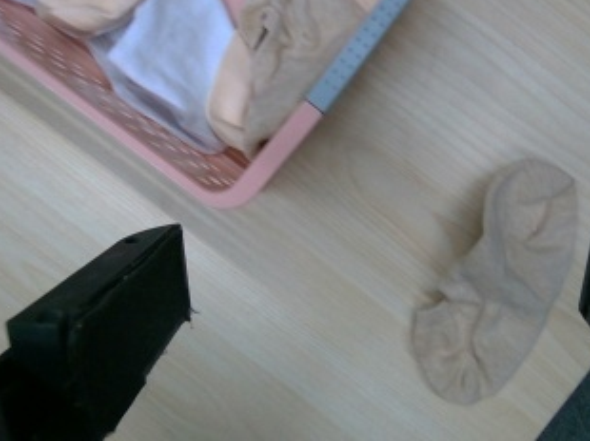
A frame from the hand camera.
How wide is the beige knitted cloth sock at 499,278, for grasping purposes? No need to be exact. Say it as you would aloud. Sixty-seven millimetres
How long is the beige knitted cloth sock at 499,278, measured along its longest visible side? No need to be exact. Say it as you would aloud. One hundred sixty-nine millimetres
